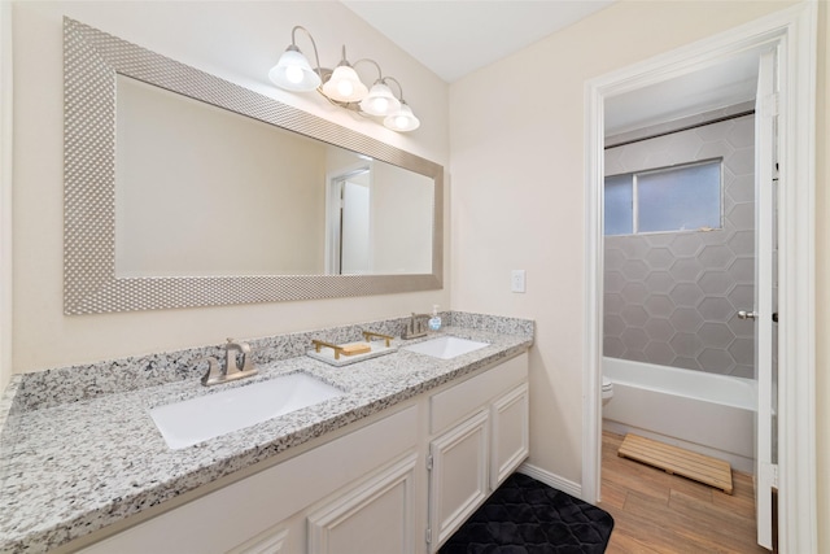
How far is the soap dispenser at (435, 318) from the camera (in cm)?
188.6
